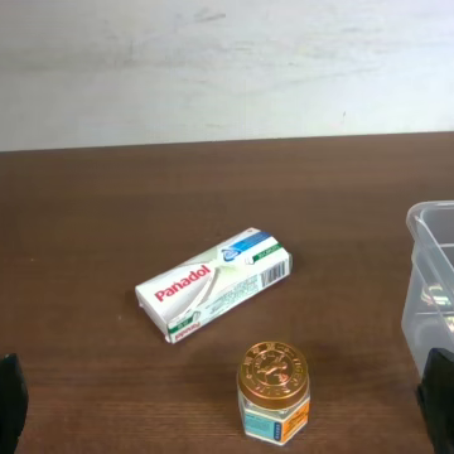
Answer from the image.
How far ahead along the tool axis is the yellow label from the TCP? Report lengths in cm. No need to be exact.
9
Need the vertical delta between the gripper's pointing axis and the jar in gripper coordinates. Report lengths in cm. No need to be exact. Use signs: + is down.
+10
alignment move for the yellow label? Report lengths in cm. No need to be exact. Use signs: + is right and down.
(+4, +13)
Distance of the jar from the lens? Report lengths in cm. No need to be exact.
22
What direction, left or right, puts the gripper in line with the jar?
right
